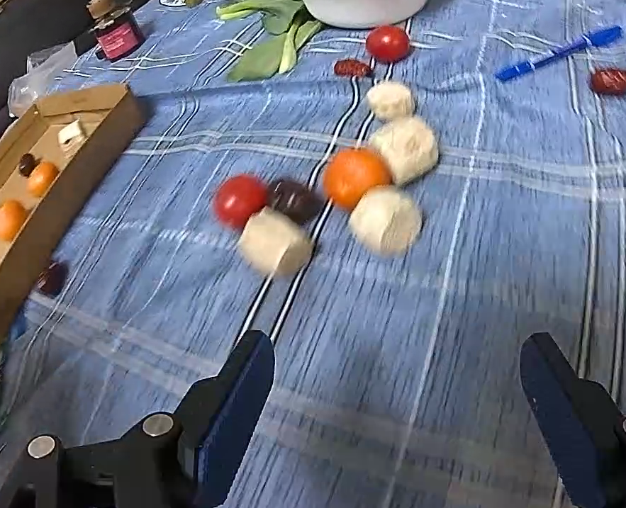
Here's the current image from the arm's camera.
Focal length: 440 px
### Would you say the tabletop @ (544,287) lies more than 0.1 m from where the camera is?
yep

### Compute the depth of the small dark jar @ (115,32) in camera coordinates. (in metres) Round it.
0.46 m

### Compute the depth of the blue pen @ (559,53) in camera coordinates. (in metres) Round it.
0.25 m

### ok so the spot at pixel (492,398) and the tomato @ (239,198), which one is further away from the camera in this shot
the tomato @ (239,198)

